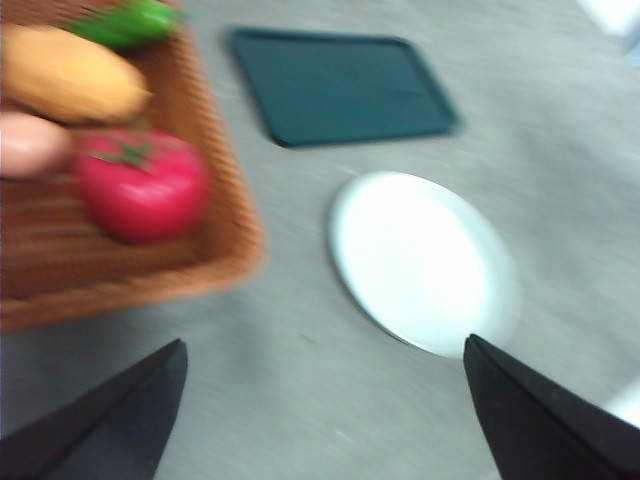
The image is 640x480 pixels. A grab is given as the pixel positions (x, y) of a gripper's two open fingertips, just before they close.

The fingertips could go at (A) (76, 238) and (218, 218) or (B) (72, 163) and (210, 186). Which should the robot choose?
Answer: B

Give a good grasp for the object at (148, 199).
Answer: [[68, 181], [209, 196]]

